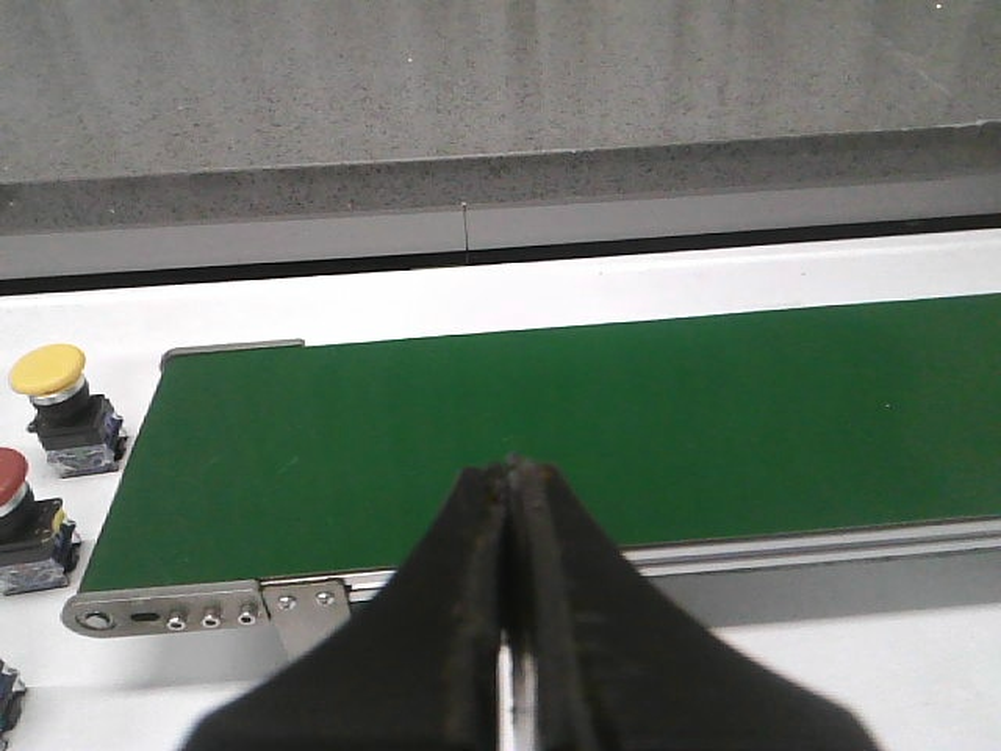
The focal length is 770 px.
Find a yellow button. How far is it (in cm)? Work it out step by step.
Location: (50, 368)
Edges: (11, 370), (82, 370)
Span in the image = 82 − 11 = 71 px
Actual span ≈ 3.7 cm
Depth = focal length × actual span ÷ span in the image = 770 × 3.7 ÷ 71 = 40.1 cm
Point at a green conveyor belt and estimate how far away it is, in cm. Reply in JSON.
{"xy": [293, 460], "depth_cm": 36.9}
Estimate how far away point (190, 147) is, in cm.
56.0
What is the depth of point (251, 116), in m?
0.600
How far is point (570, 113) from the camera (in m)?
0.590
